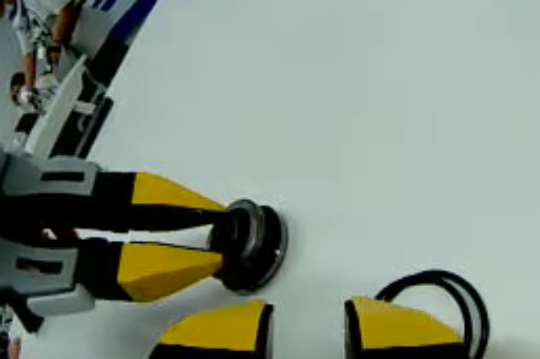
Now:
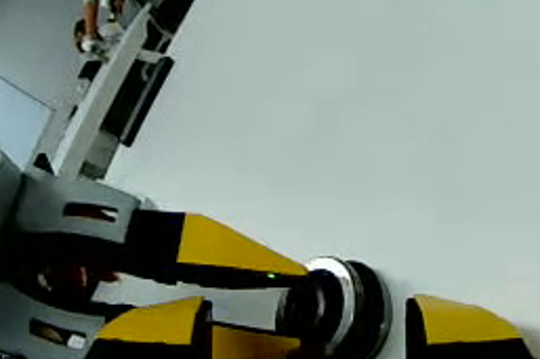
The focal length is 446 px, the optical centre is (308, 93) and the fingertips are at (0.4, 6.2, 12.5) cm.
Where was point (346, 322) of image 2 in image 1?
[251, 244]
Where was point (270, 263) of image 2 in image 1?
[201, 205]
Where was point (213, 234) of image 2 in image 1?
[160, 186]
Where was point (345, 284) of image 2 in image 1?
[253, 216]
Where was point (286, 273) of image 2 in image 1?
[211, 210]
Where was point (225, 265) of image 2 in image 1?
[167, 206]
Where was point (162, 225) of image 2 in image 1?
[119, 183]
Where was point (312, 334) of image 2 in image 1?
[228, 258]
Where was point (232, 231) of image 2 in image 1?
[175, 184]
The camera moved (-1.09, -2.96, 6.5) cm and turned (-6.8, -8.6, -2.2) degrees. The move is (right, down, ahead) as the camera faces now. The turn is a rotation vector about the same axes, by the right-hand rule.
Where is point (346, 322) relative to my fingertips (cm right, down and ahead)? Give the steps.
In image 1: (251, 244)
Lens distortion: too large to triangulate
Depth by eye: about 12.6 cm
Right of the camera: about 1.2 cm
Down from the camera: about 7.2 cm
Offset = (right, down, depth) - fingertips = (1.2, 7.2, 12.6) - (0.4, 6.2, 12.5) = (0.8, 1.0, 0.1) cm
Would closing now pinch that exact spot? maybe
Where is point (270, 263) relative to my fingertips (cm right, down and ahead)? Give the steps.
In image 1: (201, 205)
Lens distortion: small
Corrected for the turn = (201, 205) rotated by (6.8, 8.6, 2.2) degrees = (268, 145)
Shift in y = 145 - 263 = -118 px
Pixels from centre = 145 - 93 = 52 px
Depth = (focal length * move down - pixels from centre * move ahead) / shift = (446 * (-2.96) - 52 * 6.5) / (-118) = (-1320.16 - 338) / (-118) = -1658.16 / (-118) = 14.1 cm
Right of the camera: about -1.3 cm
Down from the camera: about 5.7 cm
Offset = (right, down, depth) - fingertips = (-1.3, 5.7, 14.1) - (0.4, 6.2, 12.5) = (-1.7, -0.5, 1.6) cm
Would closing now pinch that exact spot? no
